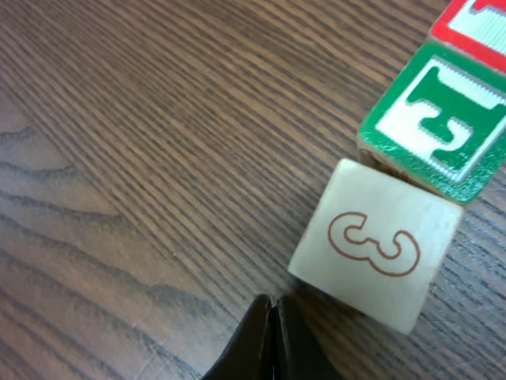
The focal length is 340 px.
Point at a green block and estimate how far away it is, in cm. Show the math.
Location: (454, 114)
Opposite edges: (415, 184), (480, 63)
Apparent span = √((480 − 415)² + (184 − 63)²) = 137 px
Actual span ≈ 3.2 cm
Distance from the camera = focal length × actual span ÷ apparent span = 340 × 3.2 ÷ 137 = 7.9 cm
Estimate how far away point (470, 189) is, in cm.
7.4
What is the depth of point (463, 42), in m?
0.081
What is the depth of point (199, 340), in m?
0.112
